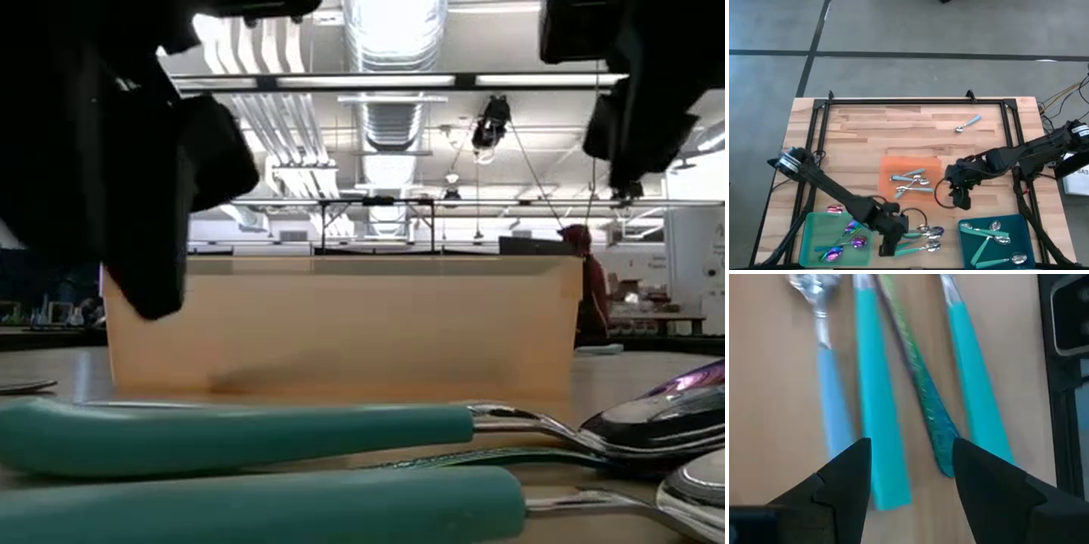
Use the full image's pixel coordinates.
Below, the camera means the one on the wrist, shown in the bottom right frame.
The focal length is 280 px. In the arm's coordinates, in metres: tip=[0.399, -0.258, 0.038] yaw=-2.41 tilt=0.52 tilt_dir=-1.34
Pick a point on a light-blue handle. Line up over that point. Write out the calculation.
Light-blue handle: at (833, 408)
Where the gripper would land: (893, 445)
Offset right in the image ≈ -0.030 m
Offset up in the image ≈ 0.019 m
Image right, in the arm's axes = (cos(yaw), sin(yaw)) = (cos(-2.41), sin(-2.41)) = (-0.744, -0.668)
Image up, in the arm's axes = (-sin(yaw), cos(yaw)) = (0.668, -0.744)
Move = offset right × image right + offset up × image up = -0.030 × (-0.744, -0.668) + 0.019 × (0.668, -0.744) = (0.035, 0.006) m
Target = tip + move = (0.399, -0.258) + (0.035, 0.006) = (0.434, -0.252) m
Length of the move = √(0.035² + 0.006²) = 0.036 m
Lined up before the move (within 0.02 m)? 0.036 ≥ 0.02, so no
